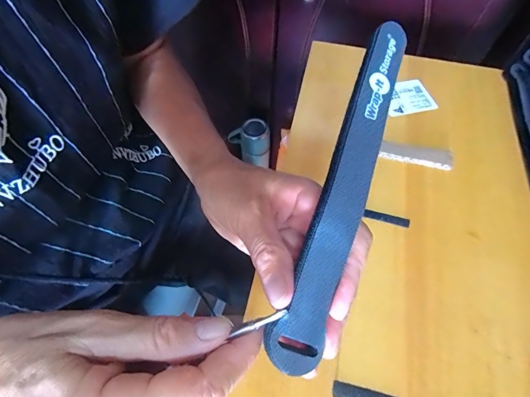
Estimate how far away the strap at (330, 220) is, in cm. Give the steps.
Opposite edges: (389, 21), (284, 373)
True size ≈ 19.2 cm
Apparent size = √((389 - 284)² + (373 - 21)²) = 367 px
Focal length ≈ 320 px
Distance from the camera = focal length · true size / apparent size = 320 · 19.2 / 367 = 16.7 cm
